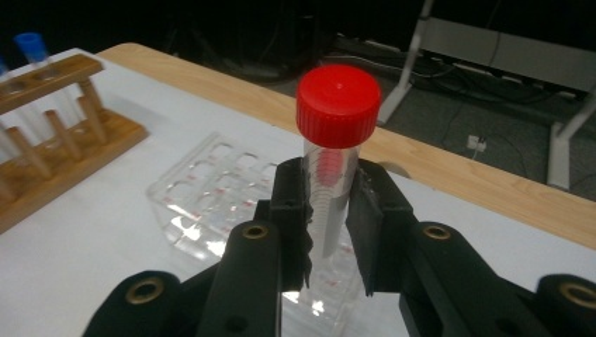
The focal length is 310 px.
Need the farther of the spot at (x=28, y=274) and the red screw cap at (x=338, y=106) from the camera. The more distant is the spot at (x=28, y=274).
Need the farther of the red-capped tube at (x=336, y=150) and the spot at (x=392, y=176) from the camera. The more distant is the spot at (x=392, y=176).
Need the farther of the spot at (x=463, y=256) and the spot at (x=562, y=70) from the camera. The more distant is the spot at (x=562, y=70).
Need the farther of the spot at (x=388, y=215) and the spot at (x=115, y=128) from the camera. The more distant is the spot at (x=115, y=128).
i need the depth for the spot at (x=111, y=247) About 25.8 centimetres.
